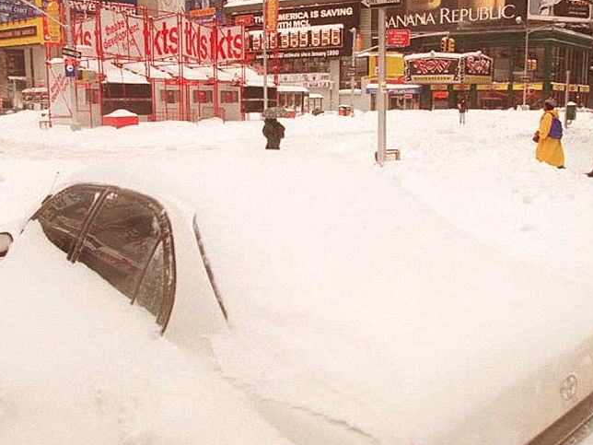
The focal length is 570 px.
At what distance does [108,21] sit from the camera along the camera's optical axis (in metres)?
30.1

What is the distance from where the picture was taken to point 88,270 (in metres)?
2.95

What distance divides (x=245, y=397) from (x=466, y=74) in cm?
6565

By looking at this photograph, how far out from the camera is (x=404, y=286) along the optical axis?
2162 mm

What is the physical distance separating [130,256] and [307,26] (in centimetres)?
6395

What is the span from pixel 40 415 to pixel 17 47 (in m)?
79.1

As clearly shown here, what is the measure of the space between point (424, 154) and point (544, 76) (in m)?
51.3

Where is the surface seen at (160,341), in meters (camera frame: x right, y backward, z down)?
(-0.52, -2.25, 0.46)

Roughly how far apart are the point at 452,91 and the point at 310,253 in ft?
218

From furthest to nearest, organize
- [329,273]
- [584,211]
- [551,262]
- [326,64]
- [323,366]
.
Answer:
[326,64], [584,211], [551,262], [329,273], [323,366]

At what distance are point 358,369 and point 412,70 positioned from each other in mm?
66935

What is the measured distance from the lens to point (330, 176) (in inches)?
118

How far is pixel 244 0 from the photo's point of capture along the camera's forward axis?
7361 cm

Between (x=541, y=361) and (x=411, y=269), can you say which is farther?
(x=411, y=269)

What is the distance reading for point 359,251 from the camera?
2362 millimetres

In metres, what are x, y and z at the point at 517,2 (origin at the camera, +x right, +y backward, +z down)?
(23.87, -59.50, -23.81)

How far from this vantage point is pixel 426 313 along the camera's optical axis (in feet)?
6.52

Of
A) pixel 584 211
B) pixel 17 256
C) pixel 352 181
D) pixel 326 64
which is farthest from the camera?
pixel 326 64

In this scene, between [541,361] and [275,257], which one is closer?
[541,361]

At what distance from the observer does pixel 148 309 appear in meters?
2.39

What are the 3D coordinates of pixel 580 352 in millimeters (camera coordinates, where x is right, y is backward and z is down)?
(1009, -1991, 461)

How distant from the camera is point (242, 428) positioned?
1852 mm

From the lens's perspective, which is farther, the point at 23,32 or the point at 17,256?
the point at 23,32
